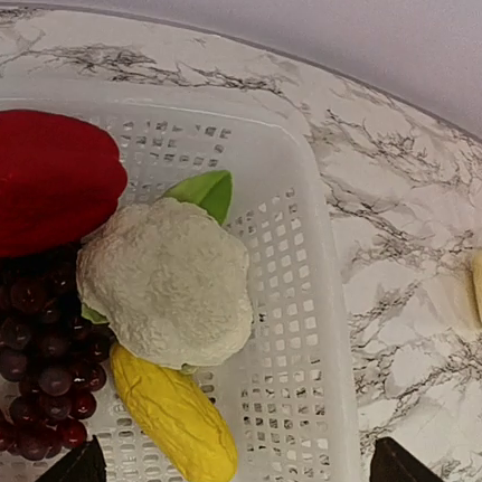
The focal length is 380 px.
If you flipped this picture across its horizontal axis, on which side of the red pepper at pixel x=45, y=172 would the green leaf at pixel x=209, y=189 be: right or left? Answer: Right.
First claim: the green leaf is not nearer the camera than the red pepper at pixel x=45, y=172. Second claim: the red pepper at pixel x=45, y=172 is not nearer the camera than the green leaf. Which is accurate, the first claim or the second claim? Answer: The first claim.
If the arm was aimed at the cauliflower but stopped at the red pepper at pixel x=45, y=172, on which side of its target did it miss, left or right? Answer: Left.
